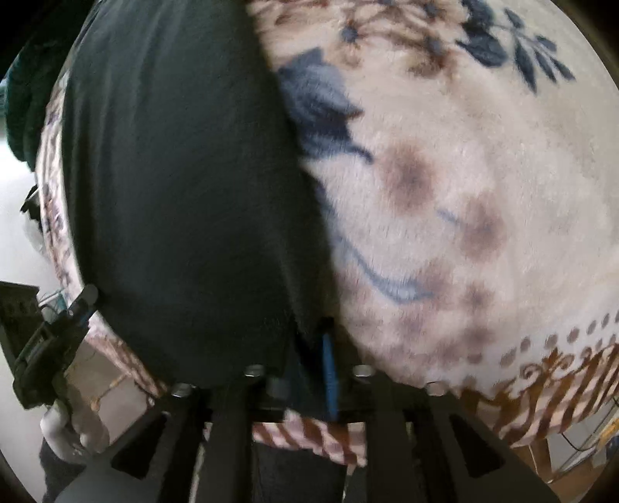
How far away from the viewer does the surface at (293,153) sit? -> It's about 86mm away.
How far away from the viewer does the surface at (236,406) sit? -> It's about 63mm away.
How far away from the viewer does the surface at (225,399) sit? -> It's about 66mm away.
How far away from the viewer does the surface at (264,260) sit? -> It's about 105mm away.
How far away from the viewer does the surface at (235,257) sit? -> It's about 110mm away.
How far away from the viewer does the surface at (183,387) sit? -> It's about 70mm away.
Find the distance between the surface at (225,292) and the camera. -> 120mm.
